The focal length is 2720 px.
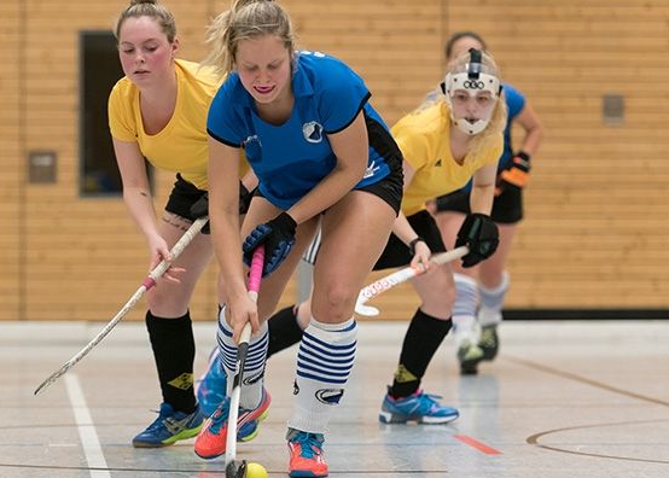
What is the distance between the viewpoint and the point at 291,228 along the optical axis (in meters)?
7.33

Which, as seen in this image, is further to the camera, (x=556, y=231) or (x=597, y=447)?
(x=556, y=231)

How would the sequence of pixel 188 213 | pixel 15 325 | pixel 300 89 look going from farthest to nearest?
pixel 15 325 > pixel 188 213 > pixel 300 89

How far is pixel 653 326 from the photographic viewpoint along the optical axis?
2054cm

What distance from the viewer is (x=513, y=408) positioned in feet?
36.1

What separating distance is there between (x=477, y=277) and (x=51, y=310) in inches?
242

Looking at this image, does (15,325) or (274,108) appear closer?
(274,108)

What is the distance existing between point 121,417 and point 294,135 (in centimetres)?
325

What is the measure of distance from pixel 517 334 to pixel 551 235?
1218mm

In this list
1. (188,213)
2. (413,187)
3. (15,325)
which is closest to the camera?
(188,213)

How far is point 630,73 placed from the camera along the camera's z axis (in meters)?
21.2

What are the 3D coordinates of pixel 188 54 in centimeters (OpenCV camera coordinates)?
(-110, -139, 2050)

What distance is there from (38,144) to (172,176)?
1052 millimetres

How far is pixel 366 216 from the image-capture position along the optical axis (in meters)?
7.58

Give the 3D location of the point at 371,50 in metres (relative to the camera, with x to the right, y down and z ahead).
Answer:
(0.28, -1.45, 20.79)

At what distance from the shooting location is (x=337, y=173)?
24.4ft

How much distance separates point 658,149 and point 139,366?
7.12 metres

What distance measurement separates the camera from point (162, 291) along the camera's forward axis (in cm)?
874

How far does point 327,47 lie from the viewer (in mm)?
20733

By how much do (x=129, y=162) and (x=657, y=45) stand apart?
13.2m

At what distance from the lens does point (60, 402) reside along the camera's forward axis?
37.3 feet

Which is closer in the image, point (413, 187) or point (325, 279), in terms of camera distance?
point (325, 279)

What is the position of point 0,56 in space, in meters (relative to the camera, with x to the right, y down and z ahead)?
(-2.50, -1.37, 20.38)
